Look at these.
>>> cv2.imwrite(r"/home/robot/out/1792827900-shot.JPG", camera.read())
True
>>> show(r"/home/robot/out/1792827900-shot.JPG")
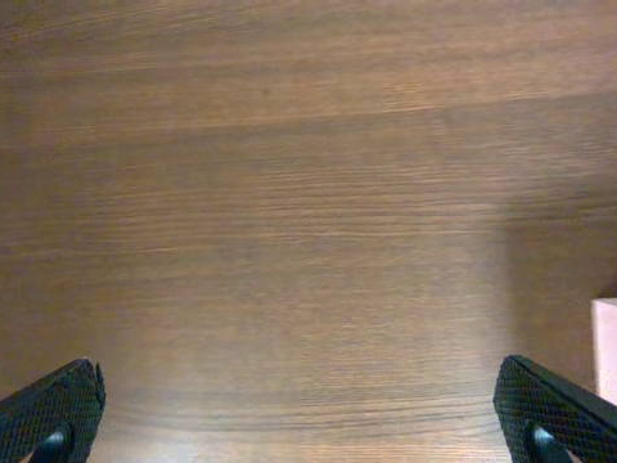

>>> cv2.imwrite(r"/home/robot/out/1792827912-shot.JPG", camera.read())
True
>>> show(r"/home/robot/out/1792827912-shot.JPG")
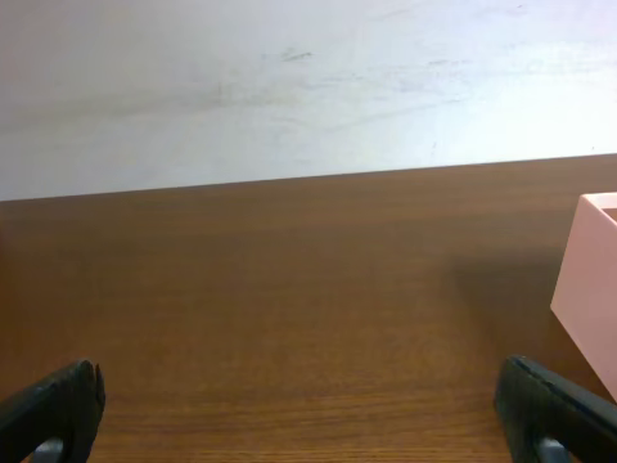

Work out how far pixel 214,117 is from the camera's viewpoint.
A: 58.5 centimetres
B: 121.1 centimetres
A
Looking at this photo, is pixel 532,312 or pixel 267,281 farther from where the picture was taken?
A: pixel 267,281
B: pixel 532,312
A
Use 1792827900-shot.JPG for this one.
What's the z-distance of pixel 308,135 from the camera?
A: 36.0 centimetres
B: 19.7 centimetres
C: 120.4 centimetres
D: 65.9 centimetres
A
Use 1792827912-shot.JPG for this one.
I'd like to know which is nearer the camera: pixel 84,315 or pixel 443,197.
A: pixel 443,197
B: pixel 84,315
B
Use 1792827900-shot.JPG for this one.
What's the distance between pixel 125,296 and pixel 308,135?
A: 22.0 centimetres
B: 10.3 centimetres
A
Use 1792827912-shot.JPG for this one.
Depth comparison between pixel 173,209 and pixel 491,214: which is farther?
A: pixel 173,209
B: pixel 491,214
A
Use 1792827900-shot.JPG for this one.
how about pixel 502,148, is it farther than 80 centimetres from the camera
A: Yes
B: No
B
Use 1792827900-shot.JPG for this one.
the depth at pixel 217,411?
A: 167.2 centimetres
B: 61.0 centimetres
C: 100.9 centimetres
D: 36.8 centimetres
D
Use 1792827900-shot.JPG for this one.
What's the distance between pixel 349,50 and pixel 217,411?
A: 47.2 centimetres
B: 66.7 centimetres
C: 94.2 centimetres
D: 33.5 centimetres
D
